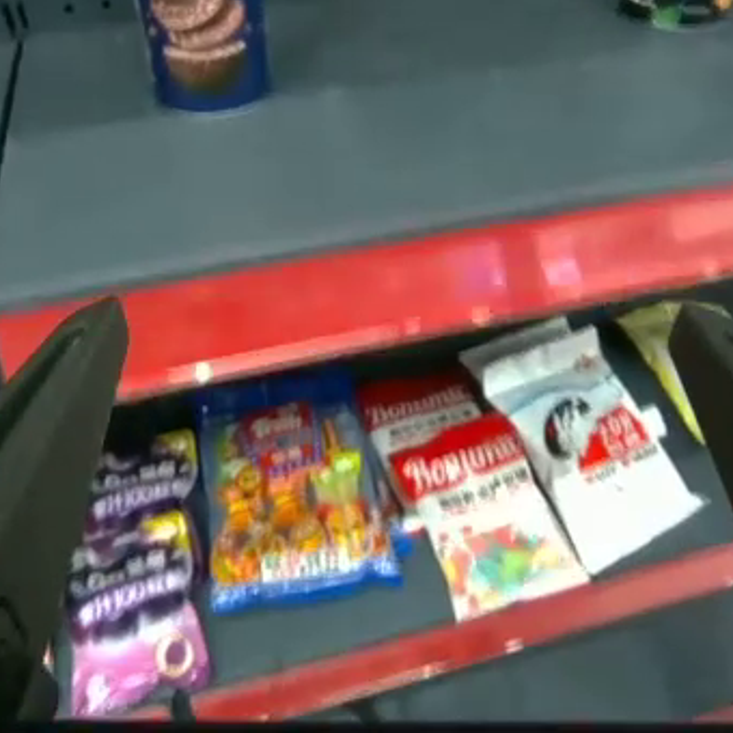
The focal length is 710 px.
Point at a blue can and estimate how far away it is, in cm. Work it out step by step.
Location: (201, 1)
Edges: (146, 36), (262, 26)
Apparent size = sqrt((262 - 146)^2 + (36 - 26)^2) = 116 px
Real size ≈ 5.7 cm
Distance = focal length * real size / apparent size = 710 * 5.7 / 116 = 34.9 cm
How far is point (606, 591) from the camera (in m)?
0.606
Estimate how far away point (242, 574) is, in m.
0.576
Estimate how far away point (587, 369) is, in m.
0.698
